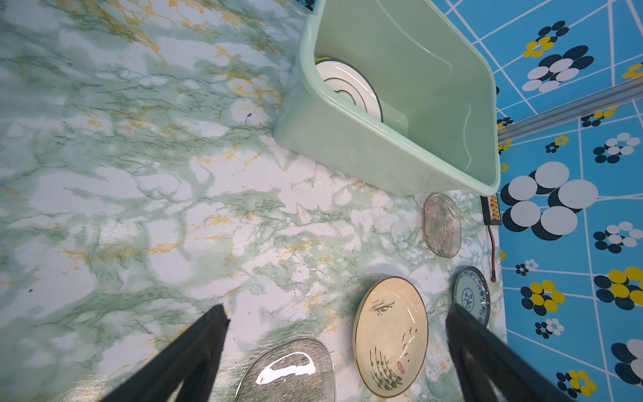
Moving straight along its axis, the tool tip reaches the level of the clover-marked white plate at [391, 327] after 20.9 centimetres.
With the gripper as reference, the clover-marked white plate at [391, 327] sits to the right.
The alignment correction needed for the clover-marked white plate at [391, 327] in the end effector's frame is 11.2 centimetres to the right and 33.1 centimetres down.
